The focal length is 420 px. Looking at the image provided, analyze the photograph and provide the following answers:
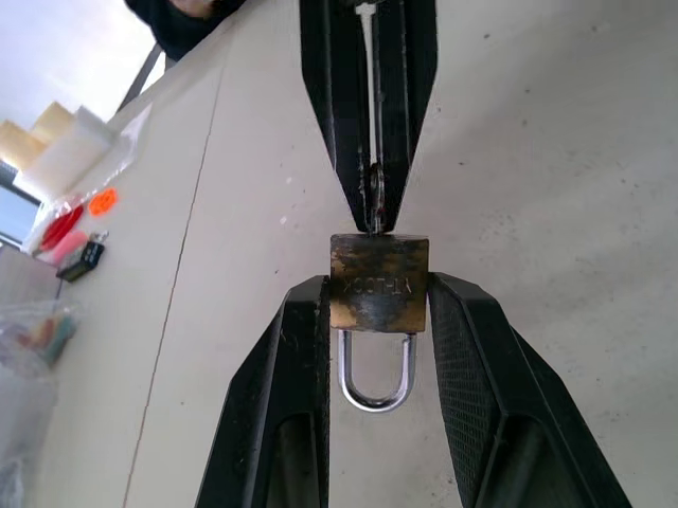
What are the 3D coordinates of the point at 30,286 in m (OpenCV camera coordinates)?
(-0.276, 0.028, 0.372)

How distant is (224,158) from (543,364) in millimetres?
332

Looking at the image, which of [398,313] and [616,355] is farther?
[616,355]

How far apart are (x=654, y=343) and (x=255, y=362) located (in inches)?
4.38

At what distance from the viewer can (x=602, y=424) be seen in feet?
0.368

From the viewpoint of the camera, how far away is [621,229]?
0.443 ft

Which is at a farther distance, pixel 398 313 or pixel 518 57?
pixel 518 57

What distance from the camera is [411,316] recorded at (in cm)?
9.6

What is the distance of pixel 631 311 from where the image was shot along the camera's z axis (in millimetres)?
122

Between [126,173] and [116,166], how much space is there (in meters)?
0.055

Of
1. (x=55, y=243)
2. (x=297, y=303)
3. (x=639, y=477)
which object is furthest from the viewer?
(x=55, y=243)

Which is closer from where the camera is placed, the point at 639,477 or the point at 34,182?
the point at 639,477

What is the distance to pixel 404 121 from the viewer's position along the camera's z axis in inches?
3.68

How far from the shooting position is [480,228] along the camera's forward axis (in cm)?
16.6

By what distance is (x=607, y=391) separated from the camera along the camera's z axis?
11.5 cm

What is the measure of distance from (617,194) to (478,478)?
0.120 meters

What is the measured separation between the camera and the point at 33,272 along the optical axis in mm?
384

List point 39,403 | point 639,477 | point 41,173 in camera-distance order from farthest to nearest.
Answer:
point 41,173, point 39,403, point 639,477

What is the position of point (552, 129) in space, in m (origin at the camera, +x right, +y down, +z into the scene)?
(0.088, -0.051, 0.171)

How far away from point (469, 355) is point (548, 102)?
155 millimetres

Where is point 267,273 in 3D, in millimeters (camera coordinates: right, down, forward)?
(-40, 10, 235)

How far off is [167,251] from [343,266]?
0.862 feet

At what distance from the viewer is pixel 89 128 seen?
59.6cm
